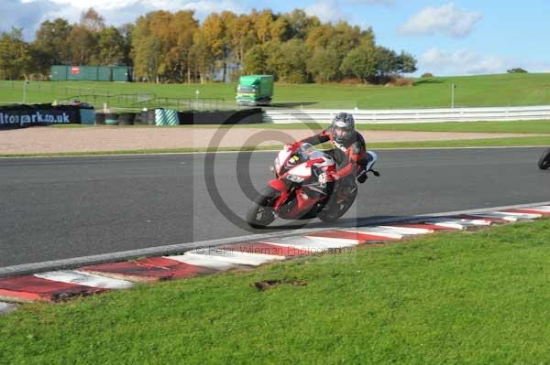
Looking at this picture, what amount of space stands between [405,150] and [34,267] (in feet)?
58.7

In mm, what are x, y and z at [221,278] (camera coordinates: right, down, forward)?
(-441, 792, 5594)

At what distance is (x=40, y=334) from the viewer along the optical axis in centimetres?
412

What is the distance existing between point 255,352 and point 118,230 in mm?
4414

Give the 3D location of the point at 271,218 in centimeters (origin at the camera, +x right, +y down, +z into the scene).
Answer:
(-4, 43, 823)

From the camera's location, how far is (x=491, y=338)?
13.8 feet

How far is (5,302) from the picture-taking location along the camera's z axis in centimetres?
491

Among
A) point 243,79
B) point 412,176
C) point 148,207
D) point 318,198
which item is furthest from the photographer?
point 243,79

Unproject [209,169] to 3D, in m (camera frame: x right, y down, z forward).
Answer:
(-1.47, -0.29, 15.20)

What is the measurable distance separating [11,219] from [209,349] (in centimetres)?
538

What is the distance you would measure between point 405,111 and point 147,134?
18.8 m

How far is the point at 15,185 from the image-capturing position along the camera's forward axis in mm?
11773

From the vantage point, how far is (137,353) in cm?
385

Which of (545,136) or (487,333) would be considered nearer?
(487,333)

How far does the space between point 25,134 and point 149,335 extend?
25166mm

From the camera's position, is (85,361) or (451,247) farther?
(451,247)

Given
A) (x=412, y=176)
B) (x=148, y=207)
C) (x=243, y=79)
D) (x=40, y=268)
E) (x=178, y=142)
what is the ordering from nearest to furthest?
(x=40, y=268) < (x=148, y=207) < (x=412, y=176) < (x=178, y=142) < (x=243, y=79)

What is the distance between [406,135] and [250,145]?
10.6 meters

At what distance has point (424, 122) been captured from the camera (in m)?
41.8

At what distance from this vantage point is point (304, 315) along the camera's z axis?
4.57 m

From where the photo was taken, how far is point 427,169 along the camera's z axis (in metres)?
16.0

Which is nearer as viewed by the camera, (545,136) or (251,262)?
(251,262)

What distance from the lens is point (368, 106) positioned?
65.9 m
